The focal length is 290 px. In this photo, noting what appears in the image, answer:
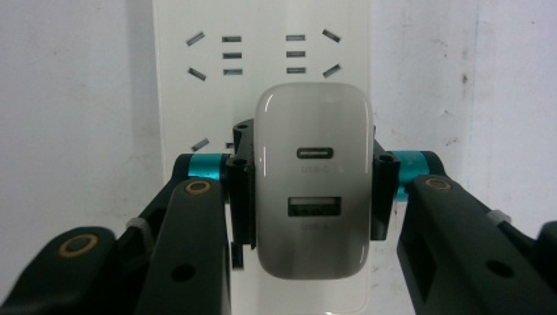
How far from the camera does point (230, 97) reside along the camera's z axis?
4.52 inches

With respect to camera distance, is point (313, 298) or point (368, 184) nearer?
point (368, 184)

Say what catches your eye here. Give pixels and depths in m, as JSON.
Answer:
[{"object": "white USB charger", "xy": [313, 177], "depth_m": 0.081}]

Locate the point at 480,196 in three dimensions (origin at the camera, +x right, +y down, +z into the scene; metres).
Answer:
(0.107, 0.021, 0.150)

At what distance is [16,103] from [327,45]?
15.6cm

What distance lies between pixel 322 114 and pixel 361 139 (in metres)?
0.01

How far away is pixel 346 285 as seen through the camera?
122 millimetres

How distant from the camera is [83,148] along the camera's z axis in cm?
14.6

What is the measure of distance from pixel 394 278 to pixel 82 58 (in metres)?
0.20

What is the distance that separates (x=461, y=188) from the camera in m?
0.07

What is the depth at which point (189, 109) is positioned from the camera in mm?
115

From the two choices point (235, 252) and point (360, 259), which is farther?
point (235, 252)

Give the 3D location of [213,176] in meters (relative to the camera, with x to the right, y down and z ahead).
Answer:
(-0.019, 0.006, 0.084)

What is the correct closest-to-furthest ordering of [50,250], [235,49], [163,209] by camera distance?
[50,250] < [163,209] < [235,49]

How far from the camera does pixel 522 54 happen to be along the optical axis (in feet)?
0.47

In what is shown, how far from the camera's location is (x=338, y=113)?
0.262 ft

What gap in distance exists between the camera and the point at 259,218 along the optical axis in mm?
85

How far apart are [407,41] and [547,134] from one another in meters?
0.09
